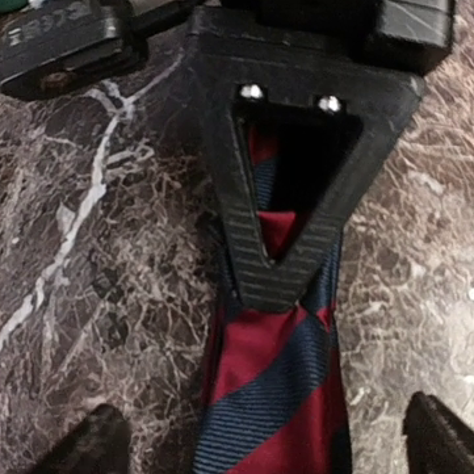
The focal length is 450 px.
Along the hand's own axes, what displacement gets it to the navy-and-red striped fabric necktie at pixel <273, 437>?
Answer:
Right by 0.1 in, down by 1.0 in and forward by 0.5 in.
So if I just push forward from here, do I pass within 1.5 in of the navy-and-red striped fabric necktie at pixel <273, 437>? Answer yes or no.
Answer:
Yes.
